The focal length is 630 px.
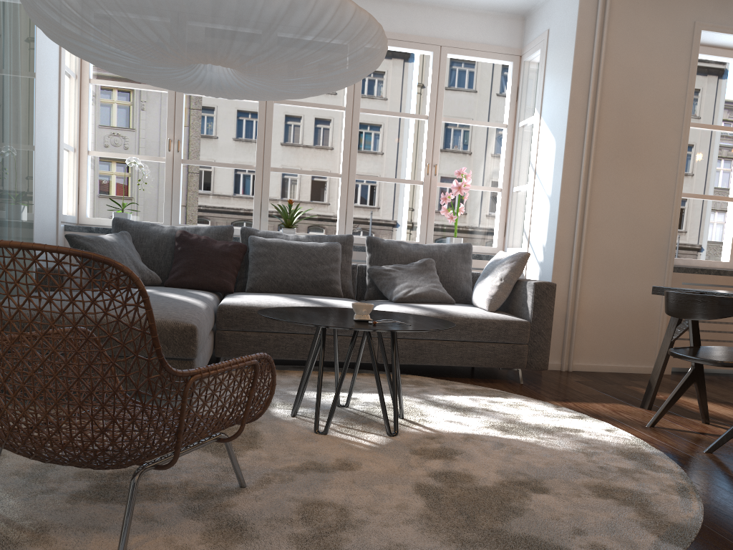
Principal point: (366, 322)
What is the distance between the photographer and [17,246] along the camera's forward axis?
133 centimetres

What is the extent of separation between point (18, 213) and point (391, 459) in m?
2.77

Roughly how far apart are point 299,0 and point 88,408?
151 centimetres

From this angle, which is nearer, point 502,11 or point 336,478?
point 336,478

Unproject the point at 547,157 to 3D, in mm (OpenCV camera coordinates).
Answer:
(1346, -1231, 4714)

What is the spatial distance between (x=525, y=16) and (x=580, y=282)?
2.35 m

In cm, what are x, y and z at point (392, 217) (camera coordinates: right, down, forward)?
(237, -955, 5747)

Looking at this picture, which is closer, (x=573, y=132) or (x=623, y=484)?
(x=623, y=484)

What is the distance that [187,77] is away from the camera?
2.78 metres

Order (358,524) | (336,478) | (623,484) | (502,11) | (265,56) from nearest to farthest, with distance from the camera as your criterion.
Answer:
(358,524)
(336,478)
(623,484)
(265,56)
(502,11)

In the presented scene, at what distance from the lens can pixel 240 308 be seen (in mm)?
3638

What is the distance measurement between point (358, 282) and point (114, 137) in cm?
6039

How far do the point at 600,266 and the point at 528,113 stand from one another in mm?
26077

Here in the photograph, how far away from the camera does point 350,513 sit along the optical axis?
5.93 feet

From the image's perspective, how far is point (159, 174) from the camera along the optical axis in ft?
192

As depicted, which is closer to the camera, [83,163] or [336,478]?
[336,478]

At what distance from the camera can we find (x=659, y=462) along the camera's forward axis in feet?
8.18

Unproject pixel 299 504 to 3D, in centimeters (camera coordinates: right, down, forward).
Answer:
(-19, 53, 184)

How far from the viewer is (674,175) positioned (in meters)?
4.61

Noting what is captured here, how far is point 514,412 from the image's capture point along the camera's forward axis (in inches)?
124

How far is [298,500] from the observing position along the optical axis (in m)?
1.87

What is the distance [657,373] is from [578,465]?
1362 millimetres

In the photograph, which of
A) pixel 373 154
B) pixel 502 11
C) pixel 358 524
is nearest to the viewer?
pixel 358 524
